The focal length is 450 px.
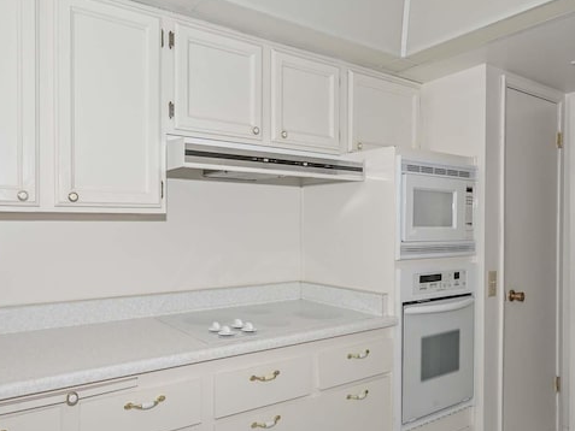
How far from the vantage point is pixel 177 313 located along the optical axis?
2.16 meters

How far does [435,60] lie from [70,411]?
2310mm

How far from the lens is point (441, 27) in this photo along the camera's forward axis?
2242mm

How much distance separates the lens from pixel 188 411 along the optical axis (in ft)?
5.02

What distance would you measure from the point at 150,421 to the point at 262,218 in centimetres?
131

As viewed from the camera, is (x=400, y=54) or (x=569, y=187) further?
(x=569, y=187)

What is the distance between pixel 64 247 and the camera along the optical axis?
189 centimetres

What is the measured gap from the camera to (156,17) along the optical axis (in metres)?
1.82

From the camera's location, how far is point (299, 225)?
8.82 feet

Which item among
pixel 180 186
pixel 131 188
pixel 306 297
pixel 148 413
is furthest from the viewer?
pixel 306 297

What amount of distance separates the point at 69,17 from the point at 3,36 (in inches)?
9.5

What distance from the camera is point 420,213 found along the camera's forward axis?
222cm

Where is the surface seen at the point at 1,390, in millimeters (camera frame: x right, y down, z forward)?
(-785, 482, 1182)

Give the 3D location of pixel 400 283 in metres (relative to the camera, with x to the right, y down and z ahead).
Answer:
(0.53, 0.32, 2.16)

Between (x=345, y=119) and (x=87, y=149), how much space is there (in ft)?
4.32

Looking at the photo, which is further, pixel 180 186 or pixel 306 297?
pixel 306 297

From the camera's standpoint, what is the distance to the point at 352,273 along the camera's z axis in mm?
2346

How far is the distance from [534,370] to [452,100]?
1.69m

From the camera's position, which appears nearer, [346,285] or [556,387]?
[346,285]

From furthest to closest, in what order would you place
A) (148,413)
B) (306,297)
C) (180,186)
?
(306,297) → (180,186) → (148,413)

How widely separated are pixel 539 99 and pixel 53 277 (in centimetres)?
287

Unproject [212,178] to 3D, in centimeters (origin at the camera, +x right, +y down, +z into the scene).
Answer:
(-38, -19, 230)

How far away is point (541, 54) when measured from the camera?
2.39 m
